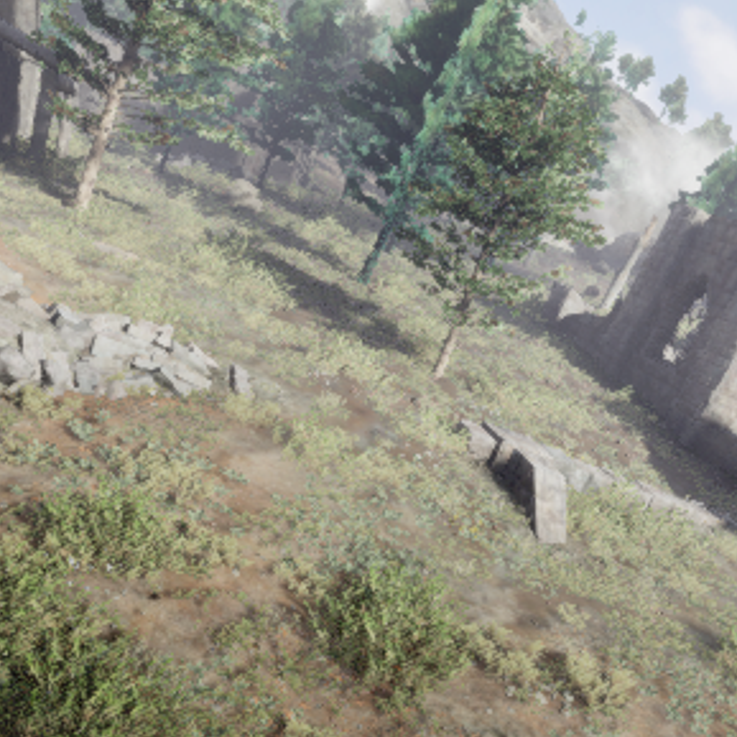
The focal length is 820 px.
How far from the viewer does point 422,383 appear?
19594 millimetres

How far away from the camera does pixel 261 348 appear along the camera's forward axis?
1711cm

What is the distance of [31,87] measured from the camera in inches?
1356

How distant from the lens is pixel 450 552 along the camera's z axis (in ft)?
41.3

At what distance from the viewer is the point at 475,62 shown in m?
27.6

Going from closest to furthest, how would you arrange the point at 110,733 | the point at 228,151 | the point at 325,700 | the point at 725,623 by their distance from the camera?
the point at 110,733
the point at 325,700
the point at 725,623
the point at 228,151

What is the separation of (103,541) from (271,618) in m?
2.09

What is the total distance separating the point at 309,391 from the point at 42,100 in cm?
1607

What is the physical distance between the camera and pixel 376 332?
2239 centimetres

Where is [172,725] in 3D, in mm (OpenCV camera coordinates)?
(-1828, 3358, 7346)

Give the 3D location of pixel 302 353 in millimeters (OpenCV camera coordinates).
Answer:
(-1391, -219, 17972)

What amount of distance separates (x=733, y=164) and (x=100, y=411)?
1488 inches

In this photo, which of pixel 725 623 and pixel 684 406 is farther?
pixel 684 406

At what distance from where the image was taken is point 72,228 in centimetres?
2083

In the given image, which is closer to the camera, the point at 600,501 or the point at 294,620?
the point at 294,620

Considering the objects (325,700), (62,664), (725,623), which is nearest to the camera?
(62,664)

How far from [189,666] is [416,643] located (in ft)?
9.02

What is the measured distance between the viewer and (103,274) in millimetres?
18437

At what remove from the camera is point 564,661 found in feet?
33.4

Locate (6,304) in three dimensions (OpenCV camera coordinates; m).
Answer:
(-5.47, -0.87, 12.97)

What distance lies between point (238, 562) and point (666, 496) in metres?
11.9

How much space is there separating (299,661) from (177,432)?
495cm

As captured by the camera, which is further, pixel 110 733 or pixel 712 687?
pixel 712 687
